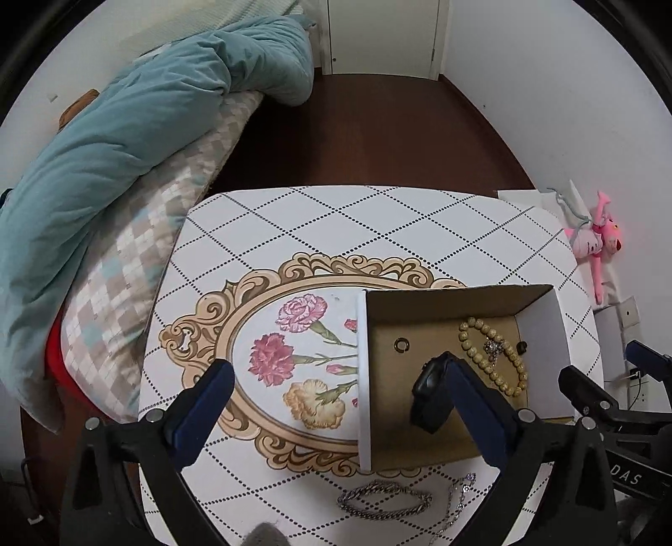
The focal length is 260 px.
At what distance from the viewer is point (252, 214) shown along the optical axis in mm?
300

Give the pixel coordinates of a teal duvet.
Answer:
(125, 125)

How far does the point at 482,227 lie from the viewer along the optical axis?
28.4 cm

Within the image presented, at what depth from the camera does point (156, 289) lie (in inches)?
10.98

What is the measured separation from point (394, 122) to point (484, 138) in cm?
53.1

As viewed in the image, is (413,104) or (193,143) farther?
(413,104)

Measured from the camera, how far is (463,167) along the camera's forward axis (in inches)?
38.82

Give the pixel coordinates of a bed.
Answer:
(139,234)

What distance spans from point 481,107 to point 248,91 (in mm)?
1353

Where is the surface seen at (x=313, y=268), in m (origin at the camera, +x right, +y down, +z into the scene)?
(-0.026, -0.018, 0.264)

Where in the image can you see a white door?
(382, 33)

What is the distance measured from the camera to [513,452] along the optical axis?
0.051 metres

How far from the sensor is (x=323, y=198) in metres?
0.306

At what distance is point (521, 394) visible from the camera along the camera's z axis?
194 millimetres

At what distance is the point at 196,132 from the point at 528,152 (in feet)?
4.095

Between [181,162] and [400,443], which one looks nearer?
[400,443]

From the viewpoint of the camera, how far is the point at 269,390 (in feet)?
0.697

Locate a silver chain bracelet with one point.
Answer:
(384,500)

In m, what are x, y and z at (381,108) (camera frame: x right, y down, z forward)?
(0.251, -1.026, 1.222)

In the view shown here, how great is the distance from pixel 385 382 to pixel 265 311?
132 millimetres

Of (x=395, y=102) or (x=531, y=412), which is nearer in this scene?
(x=531, y=412)
